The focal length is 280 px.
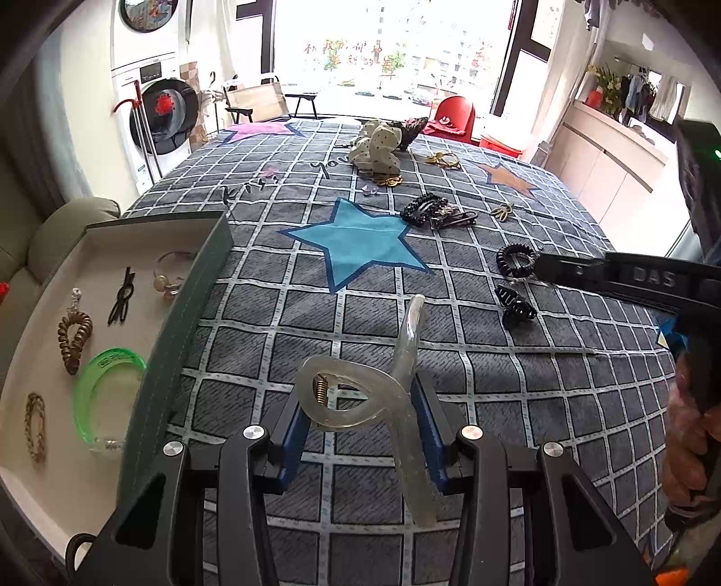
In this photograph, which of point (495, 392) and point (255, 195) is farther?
point (255, 195)

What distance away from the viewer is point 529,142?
1468 millimetres

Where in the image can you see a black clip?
[122,300]

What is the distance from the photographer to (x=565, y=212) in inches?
14.59

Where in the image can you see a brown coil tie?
(75,336)

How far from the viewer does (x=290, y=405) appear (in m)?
0.093

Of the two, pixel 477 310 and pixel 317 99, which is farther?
pixel 317 99

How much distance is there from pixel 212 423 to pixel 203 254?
11.5 cm

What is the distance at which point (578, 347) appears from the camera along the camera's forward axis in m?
0.193

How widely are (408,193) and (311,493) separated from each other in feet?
1.025

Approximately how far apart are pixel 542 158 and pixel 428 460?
226.1 centimetres

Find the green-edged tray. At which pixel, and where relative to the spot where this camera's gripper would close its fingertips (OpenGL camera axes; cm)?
(189, 307), offset (-11.7, 3.6, -3.2)

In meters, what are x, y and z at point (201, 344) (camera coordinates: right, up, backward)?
(-0.110, -0.024, -0.166)

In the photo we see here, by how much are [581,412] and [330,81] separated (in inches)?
91.50

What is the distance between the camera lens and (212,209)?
0.262 meters

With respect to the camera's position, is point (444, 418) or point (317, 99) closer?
point (444, 418)

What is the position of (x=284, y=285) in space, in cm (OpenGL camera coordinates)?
(-6.0, 1.8, -20.5)

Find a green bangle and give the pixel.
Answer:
[106, 397]

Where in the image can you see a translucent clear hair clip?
[383, 401]

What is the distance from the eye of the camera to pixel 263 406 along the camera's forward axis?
0.483ft

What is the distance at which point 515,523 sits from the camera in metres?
0.111

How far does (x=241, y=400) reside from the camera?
147 mm
